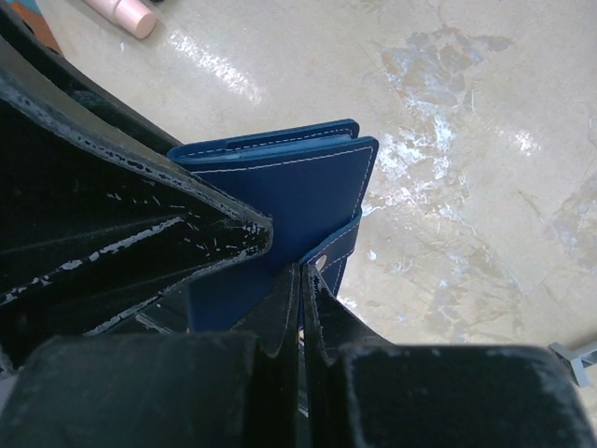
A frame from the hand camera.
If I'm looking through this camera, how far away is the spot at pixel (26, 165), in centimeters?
7.5
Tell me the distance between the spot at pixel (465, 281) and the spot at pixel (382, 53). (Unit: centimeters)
22.8
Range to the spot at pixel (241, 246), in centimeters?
12.1
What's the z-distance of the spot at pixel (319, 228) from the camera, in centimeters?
14.6
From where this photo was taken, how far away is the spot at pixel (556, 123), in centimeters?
33.6
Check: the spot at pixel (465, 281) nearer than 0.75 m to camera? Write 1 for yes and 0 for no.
1
